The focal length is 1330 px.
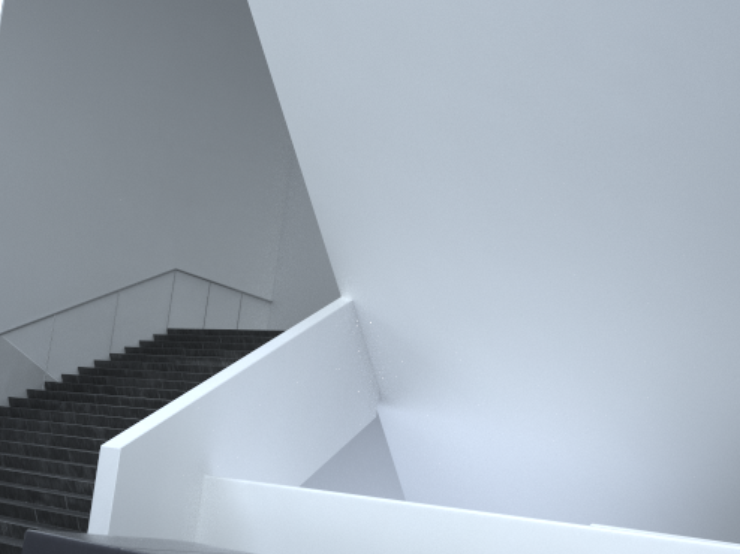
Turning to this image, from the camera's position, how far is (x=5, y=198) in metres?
20.7

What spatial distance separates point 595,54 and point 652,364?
400 centimetres

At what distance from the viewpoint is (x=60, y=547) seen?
9.56 metres

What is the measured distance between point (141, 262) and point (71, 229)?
1.93 meters

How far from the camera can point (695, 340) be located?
13.4m

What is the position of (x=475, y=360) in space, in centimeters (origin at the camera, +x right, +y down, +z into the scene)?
(136, 107, 1705)

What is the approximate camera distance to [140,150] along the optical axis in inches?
928

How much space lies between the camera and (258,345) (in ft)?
70.6

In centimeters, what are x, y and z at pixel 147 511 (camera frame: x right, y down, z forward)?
(-223, 236, 1338)

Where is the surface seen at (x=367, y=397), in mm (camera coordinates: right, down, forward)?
(-30, 1760, 19311)

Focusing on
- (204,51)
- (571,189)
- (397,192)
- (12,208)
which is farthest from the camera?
(204,51)

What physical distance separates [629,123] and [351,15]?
11.5 feet

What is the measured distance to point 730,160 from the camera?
449 inches

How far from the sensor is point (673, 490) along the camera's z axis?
15.7m

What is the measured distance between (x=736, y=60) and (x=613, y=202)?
2579 millimetres

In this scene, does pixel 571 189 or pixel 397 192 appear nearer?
pixel 571 189

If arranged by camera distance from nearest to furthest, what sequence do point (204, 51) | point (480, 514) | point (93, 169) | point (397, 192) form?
1. point (480, 514)
2. point (397, 192)
3. point (93, 169)
4. point (204, 51)

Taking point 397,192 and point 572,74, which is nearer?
point 572,74

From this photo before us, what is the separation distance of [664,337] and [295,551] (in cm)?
441

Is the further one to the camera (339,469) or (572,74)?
(339,469)

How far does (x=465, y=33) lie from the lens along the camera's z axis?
42.2ft

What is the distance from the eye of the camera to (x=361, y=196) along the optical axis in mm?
16362

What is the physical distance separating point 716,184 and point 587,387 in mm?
4386
